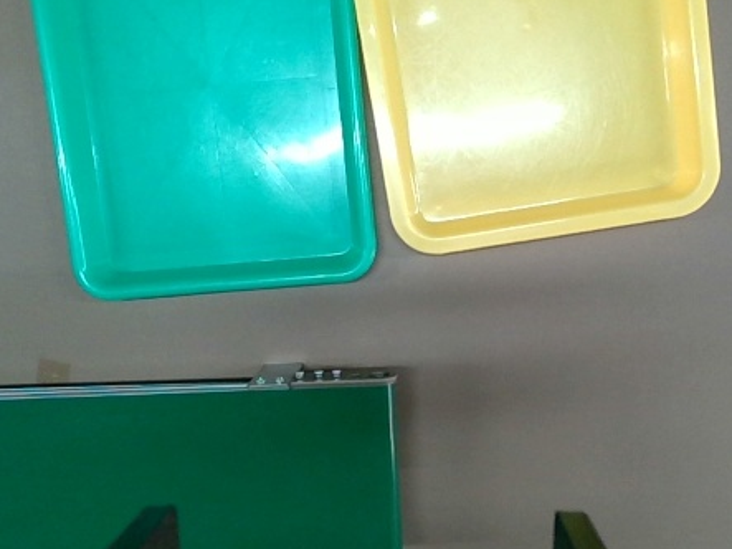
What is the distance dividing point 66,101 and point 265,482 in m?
0.347

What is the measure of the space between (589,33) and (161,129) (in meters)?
0.362

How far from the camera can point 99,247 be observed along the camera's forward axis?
0.562 metres

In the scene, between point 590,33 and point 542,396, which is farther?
point 542,396

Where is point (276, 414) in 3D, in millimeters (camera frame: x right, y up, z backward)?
(-69, -109, -500)

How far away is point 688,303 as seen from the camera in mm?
529

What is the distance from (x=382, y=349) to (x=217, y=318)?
0.147 meters

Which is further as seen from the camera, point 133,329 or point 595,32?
point 133,329

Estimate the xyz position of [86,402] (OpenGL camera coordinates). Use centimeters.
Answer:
(-21.8, -10.1, -51.3)

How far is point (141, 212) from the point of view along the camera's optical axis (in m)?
0.562

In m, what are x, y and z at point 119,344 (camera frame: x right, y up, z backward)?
(-0.216, -0.062, -0.579)

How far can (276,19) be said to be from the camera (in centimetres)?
53.3

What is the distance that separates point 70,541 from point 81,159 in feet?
1.026

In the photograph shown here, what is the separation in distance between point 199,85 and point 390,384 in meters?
0.293

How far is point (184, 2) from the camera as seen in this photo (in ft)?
1.766

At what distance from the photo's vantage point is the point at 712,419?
0.539 metres

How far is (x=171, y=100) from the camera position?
54.8 centimetres

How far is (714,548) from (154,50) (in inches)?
25.89

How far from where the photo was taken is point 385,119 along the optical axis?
0.508m

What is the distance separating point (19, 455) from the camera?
0.524 m
